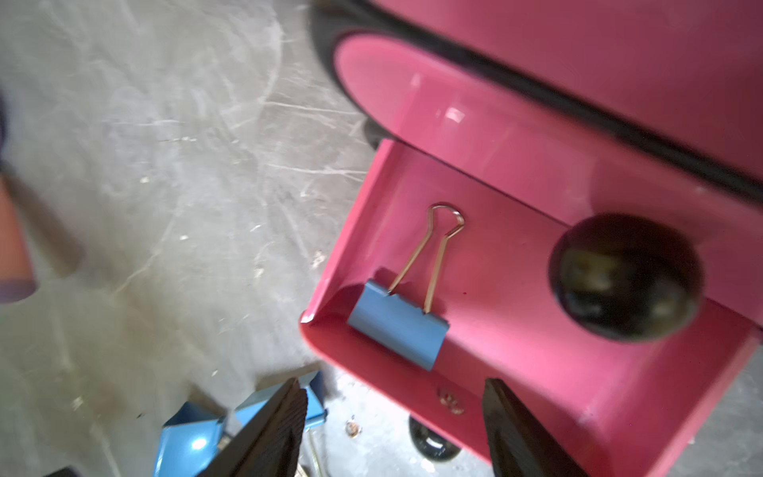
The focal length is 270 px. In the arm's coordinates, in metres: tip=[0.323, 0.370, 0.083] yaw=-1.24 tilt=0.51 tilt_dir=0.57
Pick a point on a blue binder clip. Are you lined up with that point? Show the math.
Blue binder clip: at (385, 317)
Spot straight below the gripper: (403, 341)
Gap right in the picture ≈ -0.010 m
Gap up in the picture ≈ 0.012 m
Picture right, in the arm's axes = (cos(yaw), sin(yaw)) = (cos(-1.24), sin(-1.24)) = (0.325, -0.946)
Picture up, in the arm's axes = (-sin(yaw), cos(yaw)) = (0.946, 0.325)
Move = gap right · picture right + gap up · picture up = -0.010 · (0.325, -0.946) + 0.012 · (0.946, 0.325) = (0.008, 0.013) m
Target = tip + move = (0.323, 0.370) + (0.008, 0.013) = (0.331, 0.383) m
Length of the move = √(0.008² + 0.013²) = 0.015 m
Lined up (within 0.02 m)? 0.015 < 0.02, so yes
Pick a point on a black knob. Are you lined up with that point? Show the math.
Black knob: at (626, 279)
Spot straight below the gripper: (403, 341)
Gap right in the picture ≈ 0.056 m
Gap up in the picture ≈ 0.041 m
Picture right, in the arm's axes = (cos(yaw), sin(yaw)) = (cos(-1.24), sin(-1.24)) = (0.325, -0.946)
Picture up, in the arm's axes = (-sin(yaw), cos(yaw)) = (0.946, 0.325)
Move = gap right · picture right + gap up · picture up = 0.056 · (0.325, -0.946) + 0.041 · (0.946, 0.325) = (0.057, -0.040) m
Target = tip + move = (0.323, 0.370) + (0.057, -0.040) = (0.380, 0.330) m
Length of the move = √(0.057² + (-0.040)²) = 0.070 m
Lined up (within 0.02 m)? 0.070 ≥ 0.02, so no
